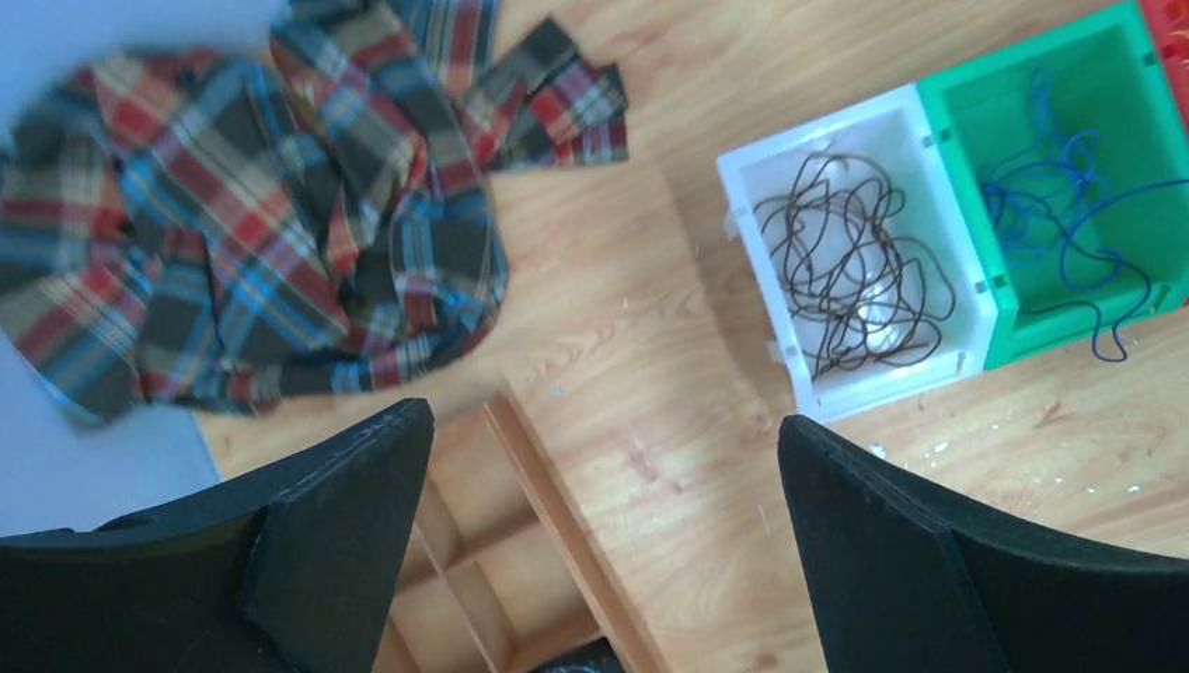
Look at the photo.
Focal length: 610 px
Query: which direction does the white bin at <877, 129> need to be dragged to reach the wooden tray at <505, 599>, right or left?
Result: left
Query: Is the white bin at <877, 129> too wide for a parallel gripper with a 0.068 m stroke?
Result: yes
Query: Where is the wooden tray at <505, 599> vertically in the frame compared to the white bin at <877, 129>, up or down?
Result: down
